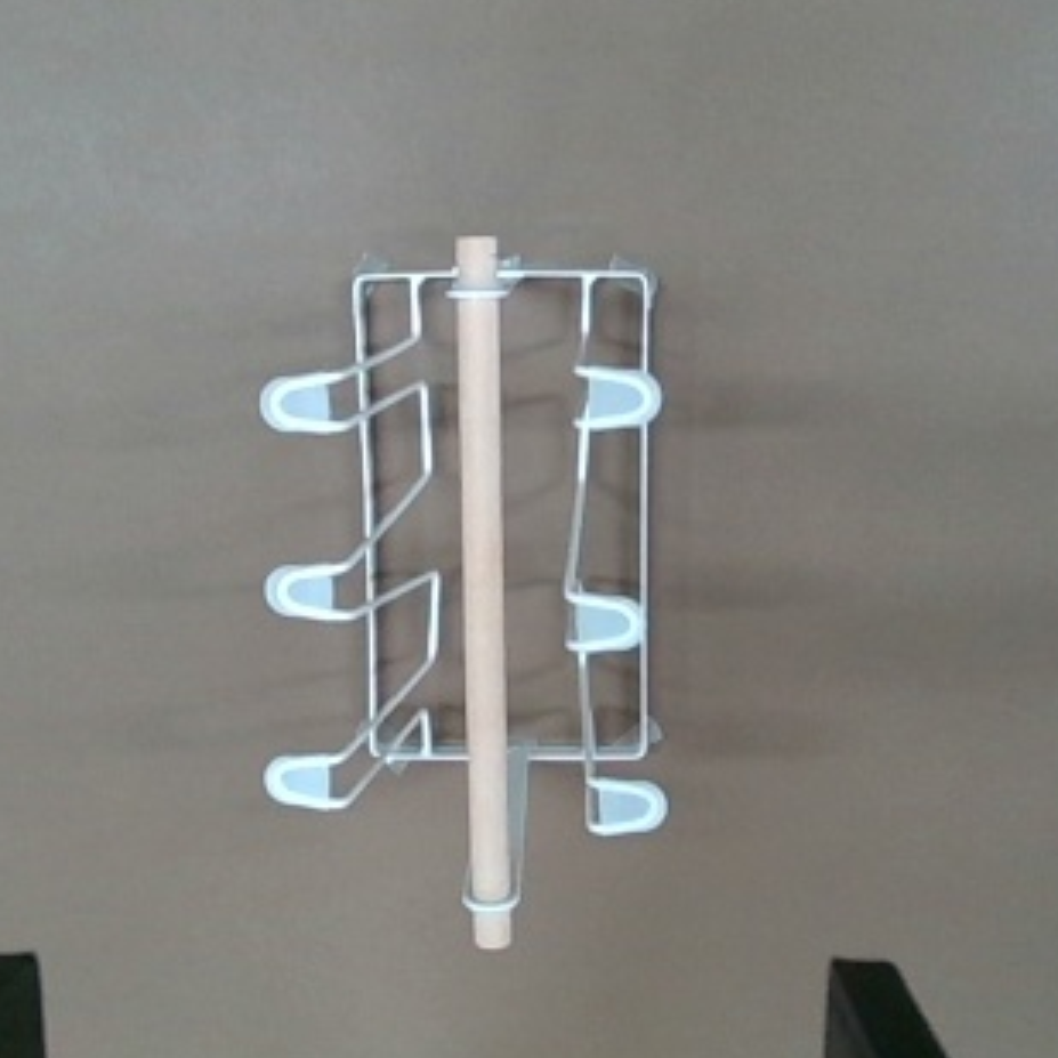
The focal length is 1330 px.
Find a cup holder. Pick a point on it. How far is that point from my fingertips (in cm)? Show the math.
Where the fingertips would meet: at (434, 1040), depth: about 16.4 cm
Cup holder: at (470, 559), depth: about 44.4 cm
Ahead = object depth - fingertip depth = 44.4 - 16.4 = 28.0 cm
Right of the fingertips: about -0.5 cm
Down from the fingertips: about -5.5 cm
Distance = sqrt(ahead^2 + right^2 + down^2) = sqrt(28.0^2 + (-0.5)^2 + (-5.5)^2) = 28.5 cm
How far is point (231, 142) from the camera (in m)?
0.59
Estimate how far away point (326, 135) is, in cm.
59.0
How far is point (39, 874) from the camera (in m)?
0.67
